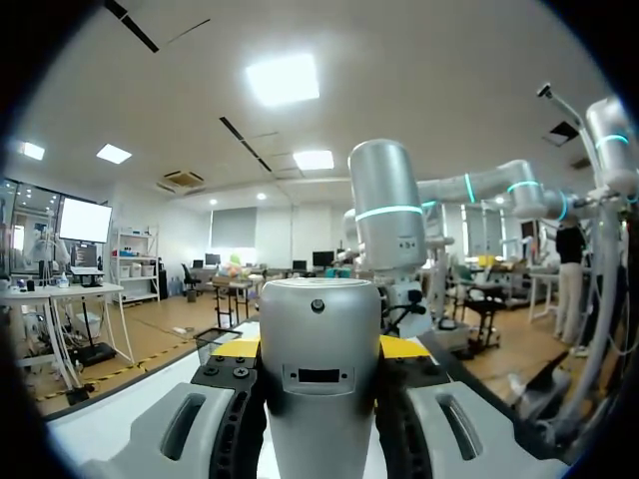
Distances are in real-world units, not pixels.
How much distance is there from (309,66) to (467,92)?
1.607 meters

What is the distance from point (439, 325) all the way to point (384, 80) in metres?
2.479

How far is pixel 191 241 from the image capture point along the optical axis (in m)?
5.093

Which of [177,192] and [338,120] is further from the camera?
[177,192]

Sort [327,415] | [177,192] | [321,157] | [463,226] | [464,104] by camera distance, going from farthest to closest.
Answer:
[463,226], [177,192], [321,157], [464,104], [327,415]

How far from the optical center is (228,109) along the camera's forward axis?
180.9 cm

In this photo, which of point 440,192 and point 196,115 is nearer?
point 440,192

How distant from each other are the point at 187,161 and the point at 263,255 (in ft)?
10.109

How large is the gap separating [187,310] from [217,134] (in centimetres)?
314.7

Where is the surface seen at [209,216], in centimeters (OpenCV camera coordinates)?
(-349.4, -94.3, 569.7)

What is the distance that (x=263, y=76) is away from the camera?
133.4 centimetres

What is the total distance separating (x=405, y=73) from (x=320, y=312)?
2.193m

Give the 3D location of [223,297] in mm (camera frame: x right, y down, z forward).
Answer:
(-2379, 1194, 4472)

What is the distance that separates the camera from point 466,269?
2.035 metres

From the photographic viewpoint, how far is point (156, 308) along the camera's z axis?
2992 mm

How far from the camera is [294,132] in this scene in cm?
247.1

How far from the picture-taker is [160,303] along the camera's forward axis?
3.416 metres

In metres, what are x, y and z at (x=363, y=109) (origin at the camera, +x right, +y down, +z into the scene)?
(0.444, -1.554, 1.989)

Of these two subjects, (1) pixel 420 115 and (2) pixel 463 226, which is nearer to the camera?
(1) pixel 420 115

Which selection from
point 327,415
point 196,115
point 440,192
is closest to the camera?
point 327,415

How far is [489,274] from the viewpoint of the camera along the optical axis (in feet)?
7.429

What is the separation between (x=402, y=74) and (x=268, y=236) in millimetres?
4687

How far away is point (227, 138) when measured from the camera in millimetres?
2393
